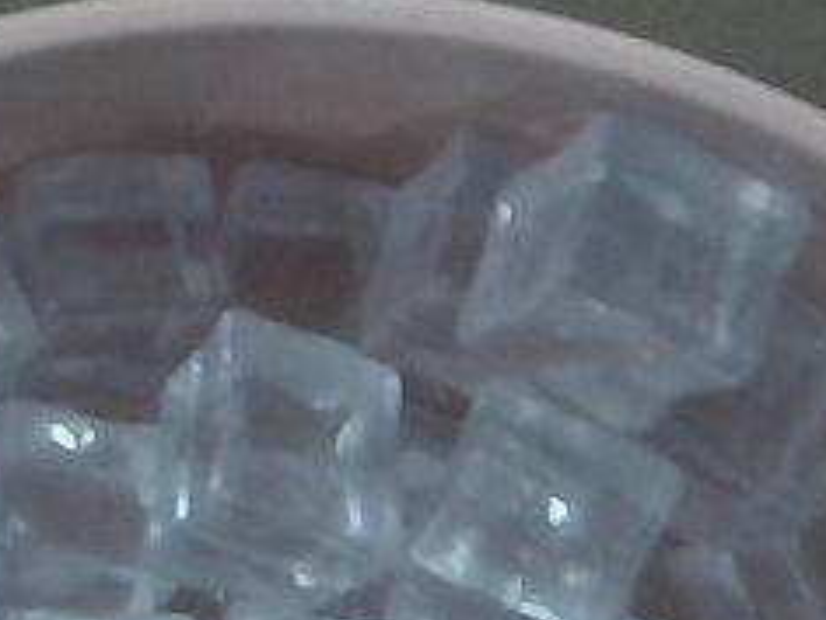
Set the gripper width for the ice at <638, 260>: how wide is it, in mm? 29 mm
